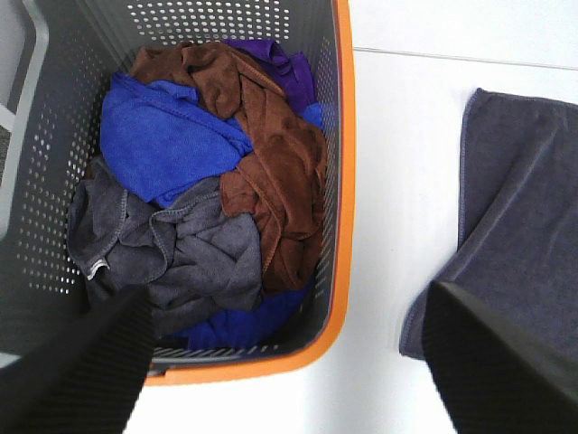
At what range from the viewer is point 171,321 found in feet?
1.36

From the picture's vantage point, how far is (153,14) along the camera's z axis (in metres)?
0.49

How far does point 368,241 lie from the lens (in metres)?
0.50

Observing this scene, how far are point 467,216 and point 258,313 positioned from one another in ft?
0.86

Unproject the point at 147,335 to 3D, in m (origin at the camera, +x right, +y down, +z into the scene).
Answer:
(-0.036, 0.035, 0.114)

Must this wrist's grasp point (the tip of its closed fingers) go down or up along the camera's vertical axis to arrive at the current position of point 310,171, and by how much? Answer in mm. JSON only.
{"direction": "up", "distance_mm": 58}

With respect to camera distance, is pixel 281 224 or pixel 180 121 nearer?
pixel 281 224

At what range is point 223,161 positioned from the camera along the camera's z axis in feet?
1.55

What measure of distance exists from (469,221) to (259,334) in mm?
267

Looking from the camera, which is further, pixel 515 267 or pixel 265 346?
pixel 515 267

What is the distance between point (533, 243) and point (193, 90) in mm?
405

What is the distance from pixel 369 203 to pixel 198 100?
0.22 m

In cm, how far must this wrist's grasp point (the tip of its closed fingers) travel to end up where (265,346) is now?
28.5

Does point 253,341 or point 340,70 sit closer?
point 340,70

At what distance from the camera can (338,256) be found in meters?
0.30

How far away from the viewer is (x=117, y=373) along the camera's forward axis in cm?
9.7

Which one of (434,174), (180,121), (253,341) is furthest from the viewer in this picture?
(434,174)

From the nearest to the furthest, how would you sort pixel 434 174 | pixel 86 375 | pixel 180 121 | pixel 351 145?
pixel 86 375
pixel 351 145
pixel 180 121
pixel 434 174

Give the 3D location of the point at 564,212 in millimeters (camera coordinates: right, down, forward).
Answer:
(314, 17, 510)

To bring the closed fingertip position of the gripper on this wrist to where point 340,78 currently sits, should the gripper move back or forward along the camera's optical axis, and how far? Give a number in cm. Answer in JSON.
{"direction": "forward", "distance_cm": 22.7}

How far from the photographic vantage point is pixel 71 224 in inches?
17.34

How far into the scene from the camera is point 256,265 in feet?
1.34

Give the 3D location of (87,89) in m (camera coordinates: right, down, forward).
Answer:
(-0.208, -0.112, 0.468)

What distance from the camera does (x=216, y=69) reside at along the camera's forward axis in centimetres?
47.8

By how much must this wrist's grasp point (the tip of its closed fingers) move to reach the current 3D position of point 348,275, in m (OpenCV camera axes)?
(0.041, 0.021, 0.181)

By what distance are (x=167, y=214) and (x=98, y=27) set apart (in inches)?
8.43

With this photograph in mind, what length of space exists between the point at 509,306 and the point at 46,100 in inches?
19.69
